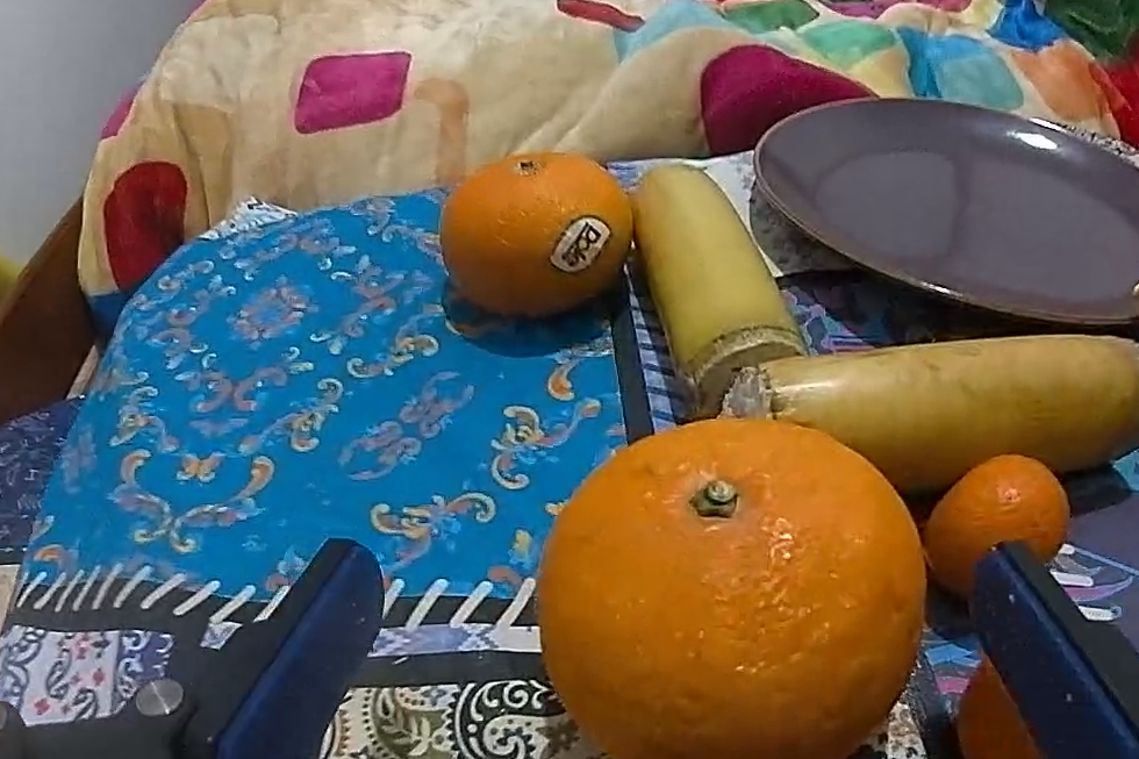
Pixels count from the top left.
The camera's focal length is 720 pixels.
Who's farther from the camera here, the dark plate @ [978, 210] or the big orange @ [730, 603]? The dark plate.
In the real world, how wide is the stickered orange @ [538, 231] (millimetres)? 62 mm.
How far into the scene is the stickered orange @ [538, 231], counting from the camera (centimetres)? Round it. 20 cm.
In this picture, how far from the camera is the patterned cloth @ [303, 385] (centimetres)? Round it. 20 cm.
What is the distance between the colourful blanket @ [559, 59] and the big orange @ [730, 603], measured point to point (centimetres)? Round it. 50 cm.
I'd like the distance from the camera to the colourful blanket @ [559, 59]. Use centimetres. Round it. 51 cm.
